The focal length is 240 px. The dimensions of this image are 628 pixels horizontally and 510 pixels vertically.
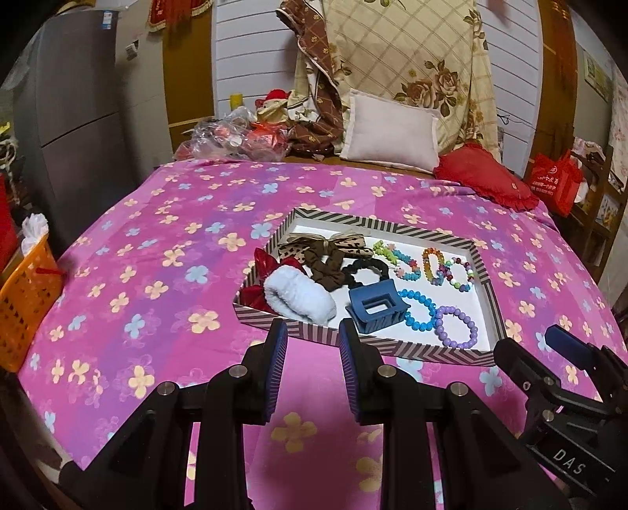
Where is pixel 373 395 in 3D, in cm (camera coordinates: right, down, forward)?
(2.0, 4.5, 7.2)

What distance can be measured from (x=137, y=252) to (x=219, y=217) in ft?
0.619

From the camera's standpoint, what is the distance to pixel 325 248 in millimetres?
357

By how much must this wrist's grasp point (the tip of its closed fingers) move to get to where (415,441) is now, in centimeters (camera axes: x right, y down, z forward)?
(2.7, 1.2, -8.4)

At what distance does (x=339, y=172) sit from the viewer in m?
0.674

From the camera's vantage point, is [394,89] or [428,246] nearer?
[428,246]

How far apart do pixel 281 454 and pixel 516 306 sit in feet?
1.303

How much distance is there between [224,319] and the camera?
28.1 centimetres

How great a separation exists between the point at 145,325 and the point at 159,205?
0.390 metres

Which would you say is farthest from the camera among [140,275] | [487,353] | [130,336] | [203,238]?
[203,238]

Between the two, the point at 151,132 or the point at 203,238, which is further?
the point at 151,132

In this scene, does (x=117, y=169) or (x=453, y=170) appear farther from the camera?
(x=117, y=169)

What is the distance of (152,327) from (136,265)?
0.162 meters

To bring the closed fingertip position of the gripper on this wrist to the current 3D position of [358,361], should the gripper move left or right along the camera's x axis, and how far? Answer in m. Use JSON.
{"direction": "right", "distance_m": 0.017}

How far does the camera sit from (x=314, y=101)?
0.829m

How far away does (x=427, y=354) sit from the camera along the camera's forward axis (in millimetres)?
226

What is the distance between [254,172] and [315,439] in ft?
2.223

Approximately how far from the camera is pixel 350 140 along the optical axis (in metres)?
0.870

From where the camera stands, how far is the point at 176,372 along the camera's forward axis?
0.219 m

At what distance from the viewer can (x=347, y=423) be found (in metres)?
0.192

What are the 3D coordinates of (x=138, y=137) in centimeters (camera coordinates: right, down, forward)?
(-118.4, -84.7, 113.5)

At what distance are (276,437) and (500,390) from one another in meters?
0.260

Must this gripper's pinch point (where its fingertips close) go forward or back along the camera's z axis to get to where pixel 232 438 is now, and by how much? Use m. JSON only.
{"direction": "back", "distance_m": 0.083}

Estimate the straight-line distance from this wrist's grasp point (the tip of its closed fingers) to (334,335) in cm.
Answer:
11.7

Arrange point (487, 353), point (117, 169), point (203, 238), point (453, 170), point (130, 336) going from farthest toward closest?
1. point (117, 169)
2. point (453, 170)
3. point (203, 238)
4. point (130, 336)
5. point (487, 353)

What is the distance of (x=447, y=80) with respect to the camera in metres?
0.703

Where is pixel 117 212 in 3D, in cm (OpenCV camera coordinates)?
(-54.5, -14.2, 49.4)
